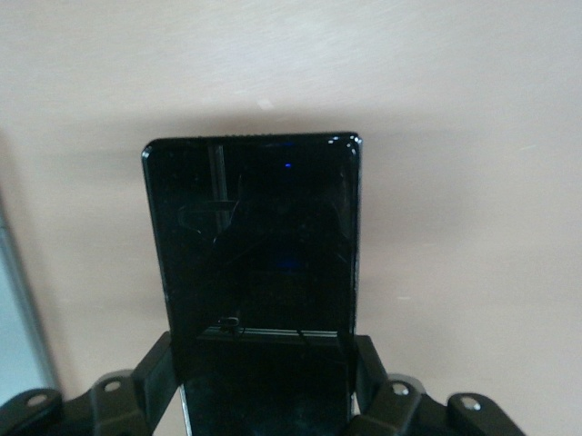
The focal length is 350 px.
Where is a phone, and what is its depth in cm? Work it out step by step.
Pixel: (255, 213)
Edges: (164, 288), (357, 283)
Apparent size = sqrt((357 - 164)**2 + (288 - 283)**2) = 193 px
Real size ~ 7.1 cm
Depth = focal length * real size / apparent size = 350 * 7.1 / 193 = 12.9 cm
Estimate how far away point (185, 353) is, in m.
0.139
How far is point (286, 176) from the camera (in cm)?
11.4
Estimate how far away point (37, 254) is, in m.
0.195
